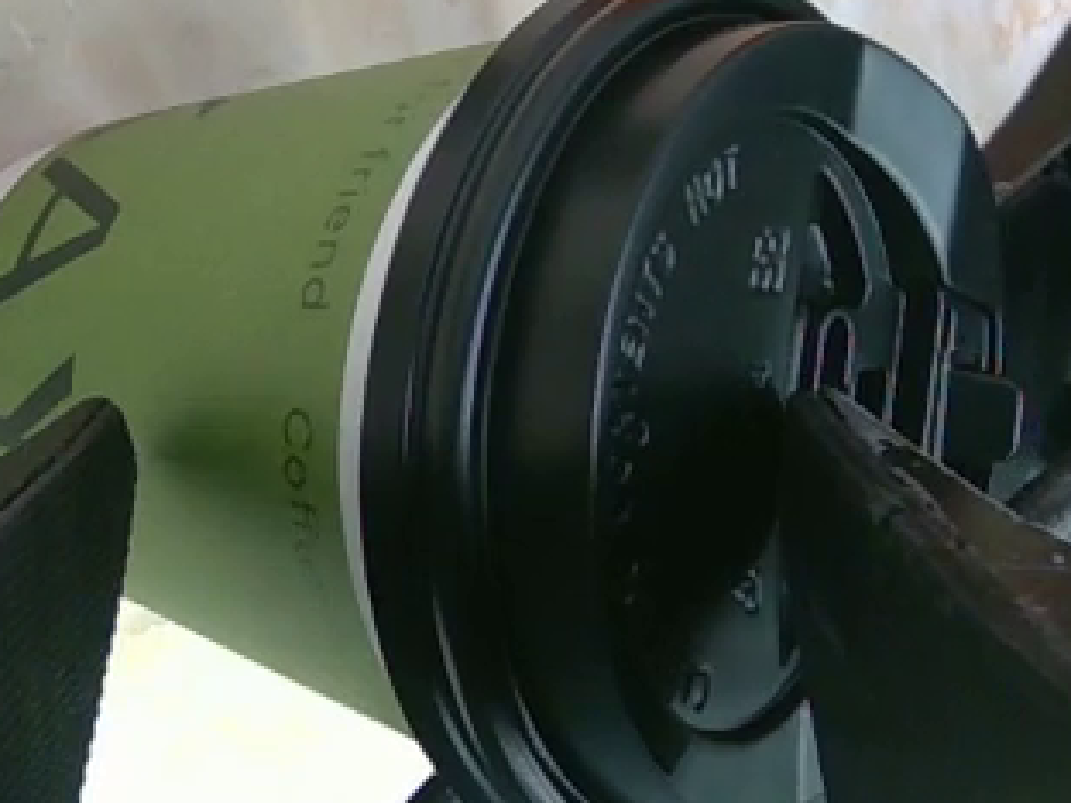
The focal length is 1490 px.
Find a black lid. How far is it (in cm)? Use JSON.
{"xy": [705, 238], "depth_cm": 12.9}
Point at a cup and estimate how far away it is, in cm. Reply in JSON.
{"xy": [444, 289], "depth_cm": 12.0}
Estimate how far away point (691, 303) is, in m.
0.127
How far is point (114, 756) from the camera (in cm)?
22.8
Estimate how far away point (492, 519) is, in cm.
11.8
